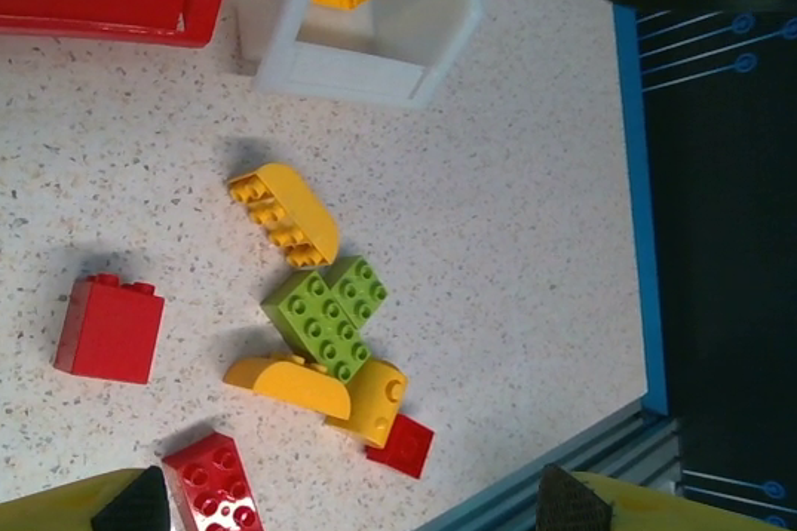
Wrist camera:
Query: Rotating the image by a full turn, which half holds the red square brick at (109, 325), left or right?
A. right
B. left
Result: B
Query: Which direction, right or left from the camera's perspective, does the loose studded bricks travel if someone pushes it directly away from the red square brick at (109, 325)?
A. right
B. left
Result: A
